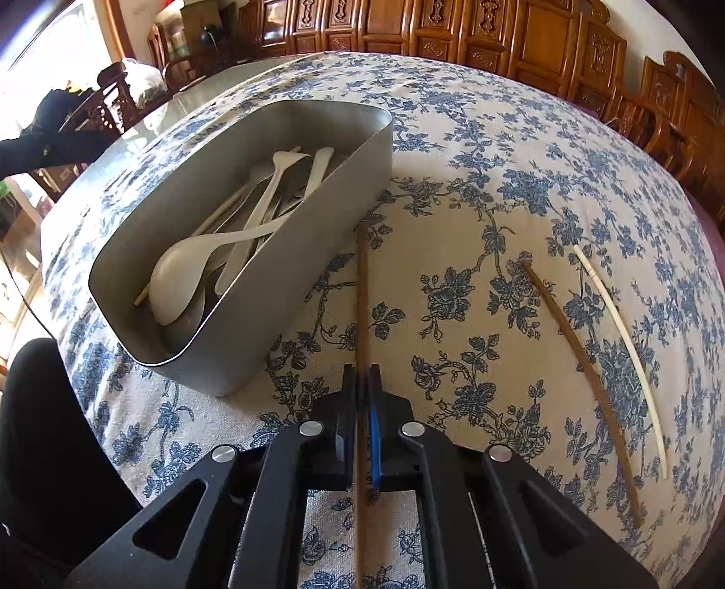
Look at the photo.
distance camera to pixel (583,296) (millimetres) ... 142
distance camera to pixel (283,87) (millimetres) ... 351
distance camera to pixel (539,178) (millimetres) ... 200
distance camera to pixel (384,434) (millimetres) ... 80
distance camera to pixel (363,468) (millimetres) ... 108
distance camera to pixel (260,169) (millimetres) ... 213
